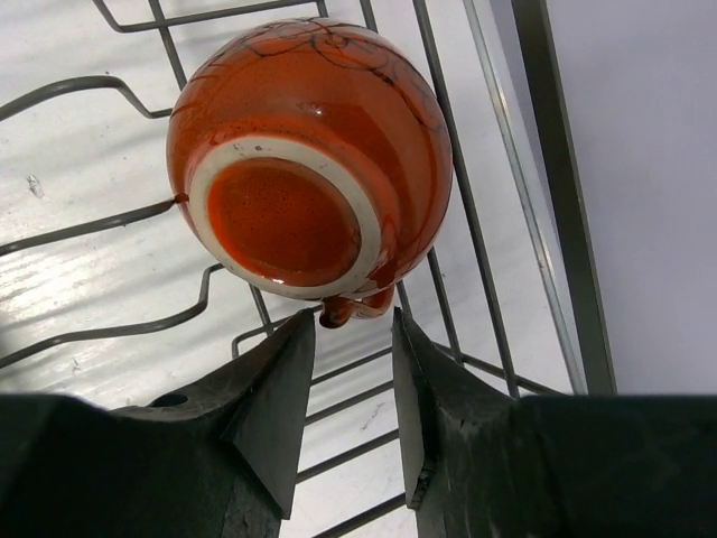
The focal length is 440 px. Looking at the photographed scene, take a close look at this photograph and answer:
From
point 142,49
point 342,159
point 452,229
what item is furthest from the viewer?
point 452,229

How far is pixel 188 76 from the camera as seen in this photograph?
7.14 inches

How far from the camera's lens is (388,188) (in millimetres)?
108

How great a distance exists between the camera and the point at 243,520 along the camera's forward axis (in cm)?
7.9

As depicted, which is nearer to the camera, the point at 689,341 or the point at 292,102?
the point at 292,102

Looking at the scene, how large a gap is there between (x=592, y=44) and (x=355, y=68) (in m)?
0.169

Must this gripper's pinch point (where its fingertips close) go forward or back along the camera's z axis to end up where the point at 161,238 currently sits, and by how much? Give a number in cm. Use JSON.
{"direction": "forward", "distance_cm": 3.7}

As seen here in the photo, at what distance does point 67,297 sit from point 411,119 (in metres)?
0.157

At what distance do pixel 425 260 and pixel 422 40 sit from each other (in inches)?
4.24

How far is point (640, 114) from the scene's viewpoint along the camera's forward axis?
206 mm

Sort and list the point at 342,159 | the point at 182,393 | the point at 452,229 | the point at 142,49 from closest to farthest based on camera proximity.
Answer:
the point at 182,393 < the point at 342,159 < the point at 142,49 < the point at 452,229

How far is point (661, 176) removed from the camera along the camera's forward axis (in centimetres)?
20.9

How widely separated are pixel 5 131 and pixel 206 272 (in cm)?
9.0

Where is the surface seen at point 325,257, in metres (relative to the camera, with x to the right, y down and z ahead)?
(-0.011, -0.002, 0.112)

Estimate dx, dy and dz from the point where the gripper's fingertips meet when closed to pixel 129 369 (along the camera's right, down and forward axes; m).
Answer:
(-0.097, 0.025, 0.038)

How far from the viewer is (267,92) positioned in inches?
4.01

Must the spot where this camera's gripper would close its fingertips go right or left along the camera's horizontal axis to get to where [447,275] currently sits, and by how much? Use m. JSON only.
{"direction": "right", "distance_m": 0.047}

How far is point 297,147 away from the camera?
9.9cm

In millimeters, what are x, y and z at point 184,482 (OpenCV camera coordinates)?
(-24, 28, 57)

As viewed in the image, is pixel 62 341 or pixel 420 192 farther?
pixel 62 341

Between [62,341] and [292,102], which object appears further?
[62,341]

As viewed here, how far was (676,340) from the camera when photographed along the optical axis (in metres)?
0.238

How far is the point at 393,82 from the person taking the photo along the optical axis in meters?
0.108

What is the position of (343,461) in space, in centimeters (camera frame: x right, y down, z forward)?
(-1.2, 9.9, 22.4)

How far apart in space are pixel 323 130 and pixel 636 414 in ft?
0.275

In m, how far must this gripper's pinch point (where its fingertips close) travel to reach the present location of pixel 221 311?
0.077

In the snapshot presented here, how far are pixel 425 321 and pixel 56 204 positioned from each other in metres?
0.173
